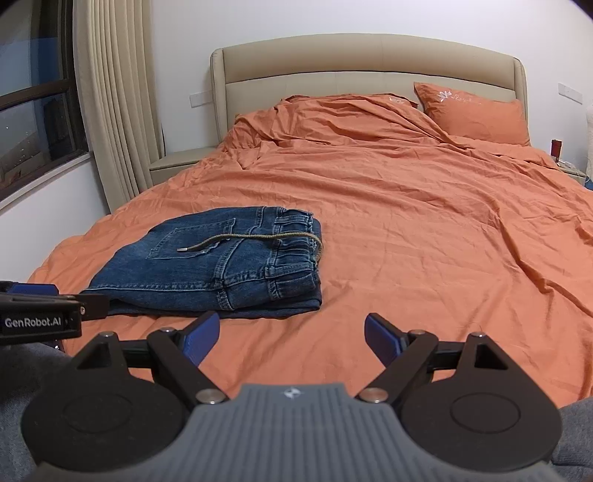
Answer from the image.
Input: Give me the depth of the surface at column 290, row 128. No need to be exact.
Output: 112 cm
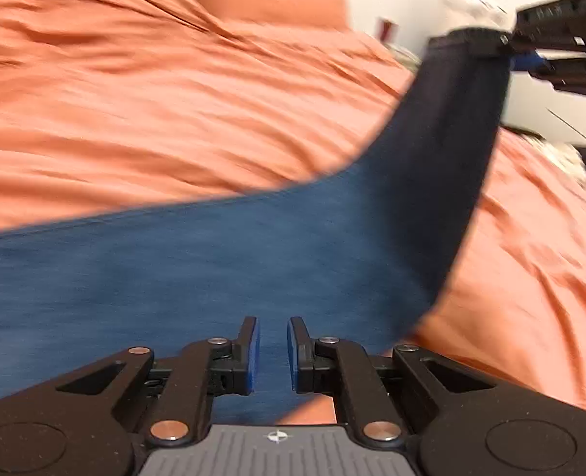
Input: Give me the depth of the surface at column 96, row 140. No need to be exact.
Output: 38 cm
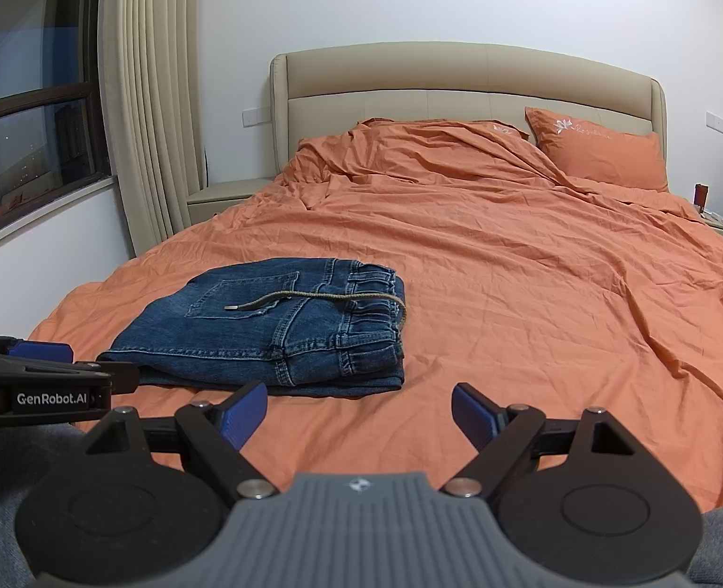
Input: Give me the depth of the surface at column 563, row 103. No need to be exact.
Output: 121 cm
